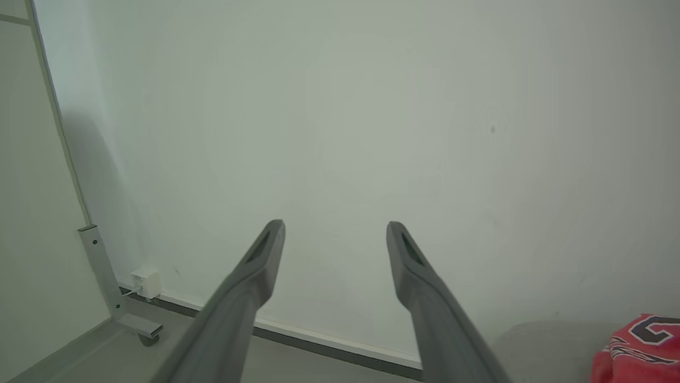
Say which is more distant from the camera: the spot at pixel (306, 254) or the spot at pixel (544, 196).
The spot at pixel (306, 254).

Camera-to-spot at pixel (278, 159) range? [centimeters]
59cm.

What is the depth value of the spot at pixel (519, 178)? [centimeters]
43cm.

Which is further off, the spot at pixel (245, 36) or the spot at pixel (547, 33)?
The spot at pixel (245, 36).

What is the distance between the spot at pixel (306, 254) and the spot at pixel (544, 196), measured point to point? [centimeters]
50cm.

Please report the distance between the lens and the spot at pixel (403, 341). [centimeters]
62cm.

dist the spot at pixel (547, 33) to the spot at pixel (278, 159)? [centimeters]
52cm.

